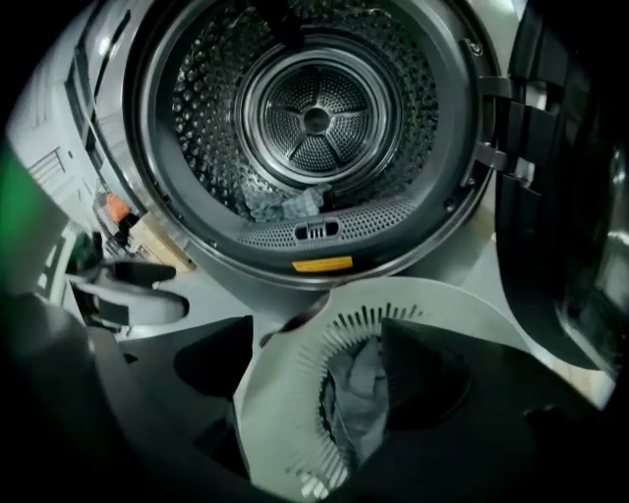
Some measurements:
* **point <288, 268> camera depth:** 10.5 in
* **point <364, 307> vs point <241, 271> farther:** Point <241, 271>
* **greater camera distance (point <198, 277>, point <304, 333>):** Point <198, 277>
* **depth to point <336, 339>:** 10.5 in
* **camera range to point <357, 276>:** 9.6 in
